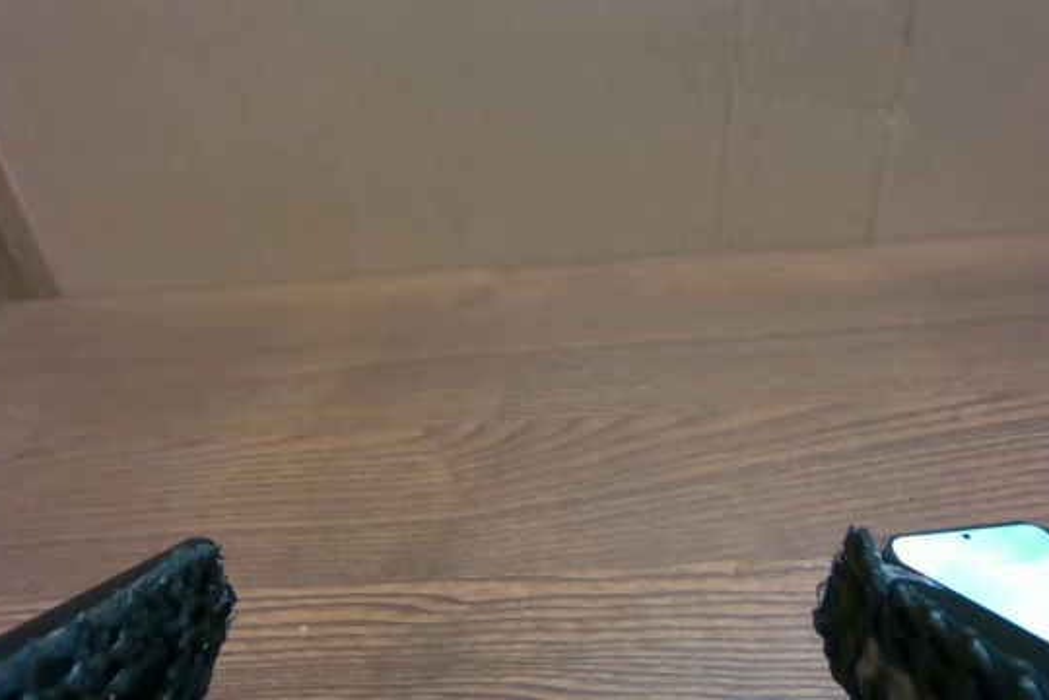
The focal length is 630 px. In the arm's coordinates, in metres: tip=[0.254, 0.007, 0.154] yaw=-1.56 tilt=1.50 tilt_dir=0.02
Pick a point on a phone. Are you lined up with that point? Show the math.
Phone: at (1005, 564)
Where the gripper would land if lowered straight down: below the picture
Offset right in the picture ≈ 0.194 m
Offset up in the picture ≈ 0.123 m
Picture right, in the arm's axes = (cos(yaw), sin(yaw)) = (cos(-1.56), sin(-1.56)) = (0.011, -1.000)
Picture up, in the arm's axes = (-sin(yaw), cos(yaw)) = (1.000, 0.011)
Move = offset right * picture right + offset up * picture up = 0.194 * (0.011, -1.000) + 0.123 * (1.000, 0.011) = (0.125, -0.193) m
New position = tip + move = (0.254, 0.007) + (0.125, -0.193) = (0.379, -0.186) m
Length of the move = sqrt(0.125^2 + (-0.193)^2) = 0.230 m
Lined up (within 0.02 m)? 0.230 >= 0.02, so no
